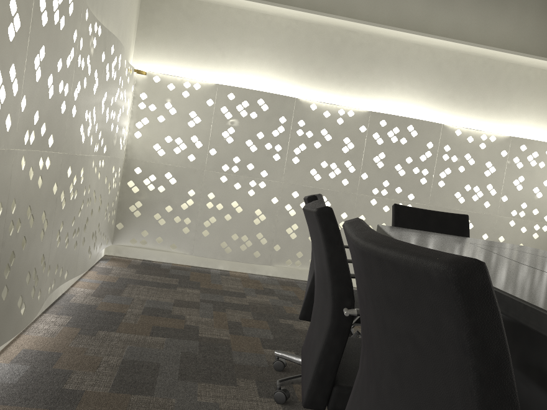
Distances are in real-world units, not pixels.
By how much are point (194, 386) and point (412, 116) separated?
10.3 feet

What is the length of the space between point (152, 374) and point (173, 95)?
250 cm

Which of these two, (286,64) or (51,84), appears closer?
(51,84)

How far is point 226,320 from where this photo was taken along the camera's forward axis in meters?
2.93

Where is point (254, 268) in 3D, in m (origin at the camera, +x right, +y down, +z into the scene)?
(-0.15, 0.50, 4.39)

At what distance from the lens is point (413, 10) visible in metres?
4.40

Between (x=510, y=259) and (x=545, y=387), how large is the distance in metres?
0.51

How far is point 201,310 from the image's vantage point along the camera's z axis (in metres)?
3.05

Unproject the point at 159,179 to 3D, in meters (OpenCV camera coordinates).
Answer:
(-0.85, -0.19, 4.09)

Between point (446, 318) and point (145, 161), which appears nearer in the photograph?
point (446, 318)

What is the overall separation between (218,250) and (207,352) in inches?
71.9

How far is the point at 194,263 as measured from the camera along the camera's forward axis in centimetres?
433

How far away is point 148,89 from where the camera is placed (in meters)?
4.06

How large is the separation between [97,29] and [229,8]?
1.76 meters

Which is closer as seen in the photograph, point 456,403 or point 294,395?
point 456,403

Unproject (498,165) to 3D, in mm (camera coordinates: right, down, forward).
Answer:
(1819, -319, 4436)

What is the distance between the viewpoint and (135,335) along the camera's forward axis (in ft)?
8.08

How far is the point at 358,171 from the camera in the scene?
4.29m

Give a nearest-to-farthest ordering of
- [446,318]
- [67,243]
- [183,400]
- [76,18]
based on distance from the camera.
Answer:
[446,318] < [183,400] < [76,18] < [67,243]

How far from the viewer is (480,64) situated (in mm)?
4499

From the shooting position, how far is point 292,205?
4239mm

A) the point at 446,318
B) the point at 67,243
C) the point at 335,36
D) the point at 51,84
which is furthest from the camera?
the point at 335,36

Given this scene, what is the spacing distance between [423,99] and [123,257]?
269cm
